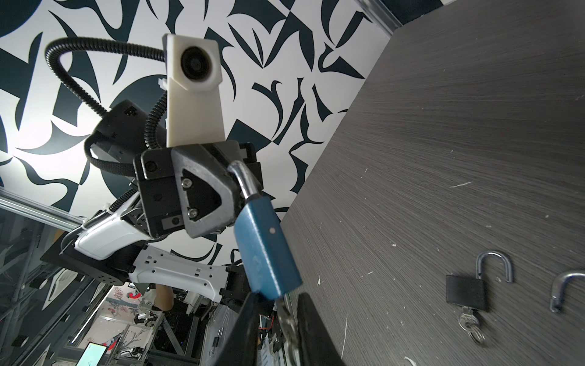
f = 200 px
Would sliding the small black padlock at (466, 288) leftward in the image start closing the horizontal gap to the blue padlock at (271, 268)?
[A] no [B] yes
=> [B] yes
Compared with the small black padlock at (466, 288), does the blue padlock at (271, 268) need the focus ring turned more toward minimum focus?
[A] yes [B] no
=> [A] yes
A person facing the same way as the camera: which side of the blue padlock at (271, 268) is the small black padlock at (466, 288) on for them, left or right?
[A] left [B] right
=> [B] right
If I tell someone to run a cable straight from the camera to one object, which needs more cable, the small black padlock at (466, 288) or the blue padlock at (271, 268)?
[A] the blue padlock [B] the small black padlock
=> [B] the small black padlock
